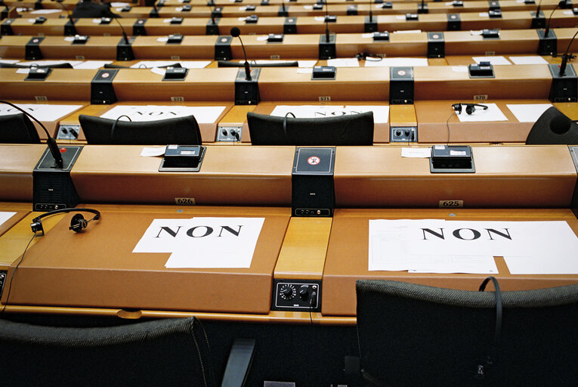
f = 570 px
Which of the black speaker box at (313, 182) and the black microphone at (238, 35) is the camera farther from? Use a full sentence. Out of the black speaker box at (313, 182) and the black microphone at (238, 35), the one further from the camera is the black microphone.
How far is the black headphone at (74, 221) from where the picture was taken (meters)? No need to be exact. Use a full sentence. The black headphone at (74, 221) lies at roughly 1.49 meters from the camera.
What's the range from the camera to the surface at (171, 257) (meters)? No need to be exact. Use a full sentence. Along the camera's viewing axis, the surface at (171, 257) is 1.37 meters out.
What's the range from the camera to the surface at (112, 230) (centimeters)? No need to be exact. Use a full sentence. The surface at (112, 230) is at a depth of 150 centimeters.
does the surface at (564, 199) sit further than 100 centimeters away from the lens Yes.
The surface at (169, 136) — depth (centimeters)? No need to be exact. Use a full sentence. The camera sees the surface at (169, 136) at a depth of 167 centimeters.
